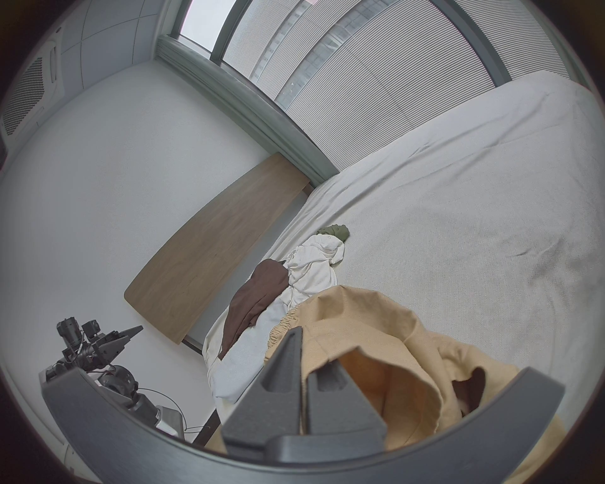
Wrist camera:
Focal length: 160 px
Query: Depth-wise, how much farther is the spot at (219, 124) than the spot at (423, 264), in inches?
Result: 35.3
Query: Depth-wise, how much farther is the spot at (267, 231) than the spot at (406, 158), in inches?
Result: 22.5
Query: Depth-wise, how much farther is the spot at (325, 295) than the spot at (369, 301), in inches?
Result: 1.5
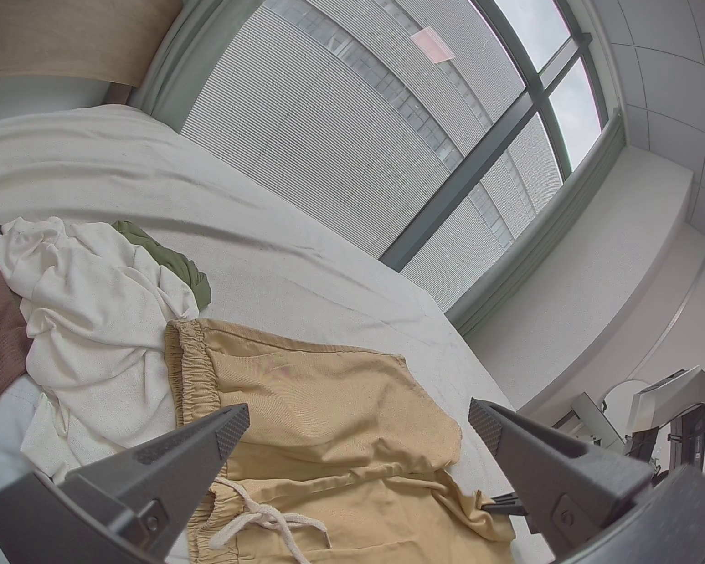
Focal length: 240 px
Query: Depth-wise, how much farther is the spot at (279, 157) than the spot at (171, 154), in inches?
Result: 19.2
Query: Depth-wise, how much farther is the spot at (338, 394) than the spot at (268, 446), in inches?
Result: 5.8
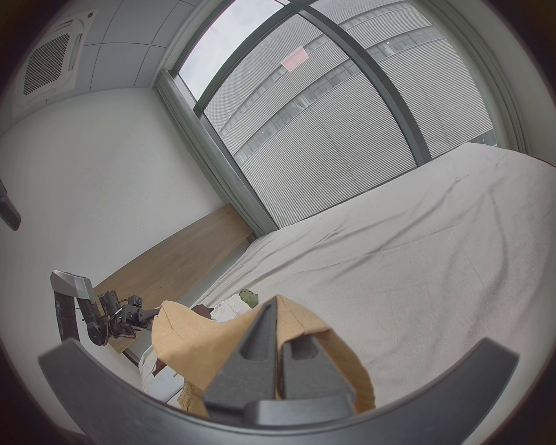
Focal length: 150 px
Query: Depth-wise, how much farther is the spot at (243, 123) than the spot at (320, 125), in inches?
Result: 10.0
